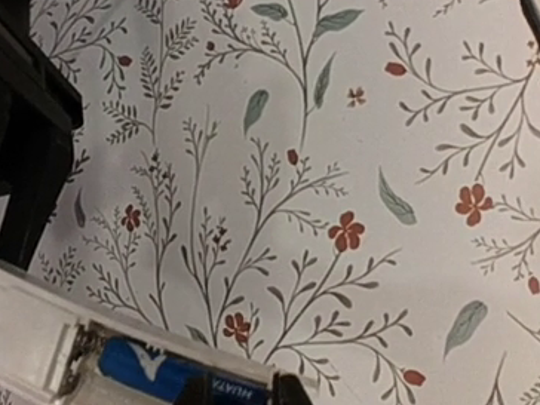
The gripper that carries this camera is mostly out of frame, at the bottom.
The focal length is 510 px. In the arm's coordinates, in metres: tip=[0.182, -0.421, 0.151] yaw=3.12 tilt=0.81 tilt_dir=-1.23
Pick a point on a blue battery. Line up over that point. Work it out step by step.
Blue battery: at (159, 374)
Where the gripper would land: (255, 392)
Offset right in the picture ≈ -0.022 m
Offset up in the picture ≈ 0.003 m
Picture right, in the arm's axes = (cos(yaw), sin(yaw)) = (cos(3.12), sin(3.12)) = (-1.000, 0.022)
Picture up, in the arm's axes = (-sin(yaw), cos(yaw)) = (-0.022, -1.000)
Move = offset right * picture right + offset up * picture up = -0.022 * (-1.000, 0.022) + 0.003 * (-0.022, -1.000) = (0.022, -0.003) m
Target = tip + move = (0.182, -0.421) + (0.022, -0.003) = (0.204, -0.424) m
Distance to move = sqrt(0.022^2 + (-0.003)^2) = 0.022 m
Lined up before moving (within 0.02 m)? 0.022 >= 0.02, so no
